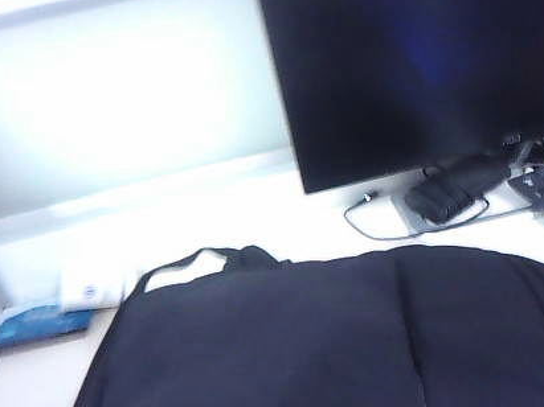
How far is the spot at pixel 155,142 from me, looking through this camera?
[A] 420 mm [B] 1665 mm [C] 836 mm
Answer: C
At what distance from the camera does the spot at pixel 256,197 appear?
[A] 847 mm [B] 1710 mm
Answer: A
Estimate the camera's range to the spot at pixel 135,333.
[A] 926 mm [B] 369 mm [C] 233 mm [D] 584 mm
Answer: D
